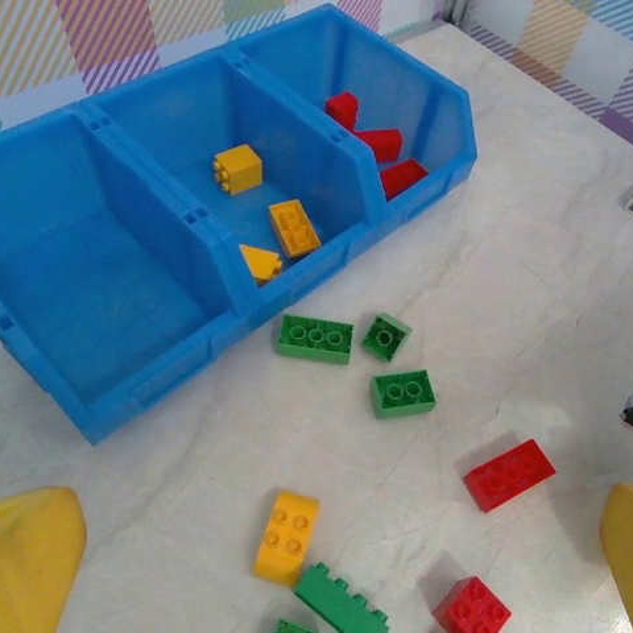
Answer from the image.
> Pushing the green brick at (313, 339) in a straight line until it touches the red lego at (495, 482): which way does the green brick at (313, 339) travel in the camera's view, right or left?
Right.
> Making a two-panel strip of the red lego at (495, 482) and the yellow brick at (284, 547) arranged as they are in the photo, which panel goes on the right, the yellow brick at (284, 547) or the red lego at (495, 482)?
The red lego.
